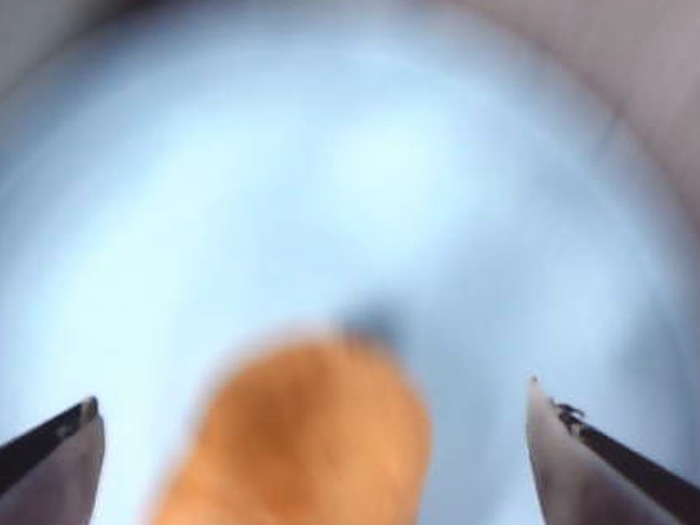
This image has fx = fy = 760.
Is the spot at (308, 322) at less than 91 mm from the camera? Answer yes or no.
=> no
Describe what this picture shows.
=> A blurry close-up shows a rounded orange-brown object, possibly a potato, between two gripper tips, with a large pale blue round surface like a plate behind it.
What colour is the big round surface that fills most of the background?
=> It is pale blue.
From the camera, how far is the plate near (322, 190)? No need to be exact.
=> 211 mm
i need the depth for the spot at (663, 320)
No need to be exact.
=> 191 mm
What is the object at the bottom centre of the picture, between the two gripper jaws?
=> It is a blurry, rounded orange-brown object that looks like a potato.
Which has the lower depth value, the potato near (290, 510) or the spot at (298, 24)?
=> the potato near (290, 510)
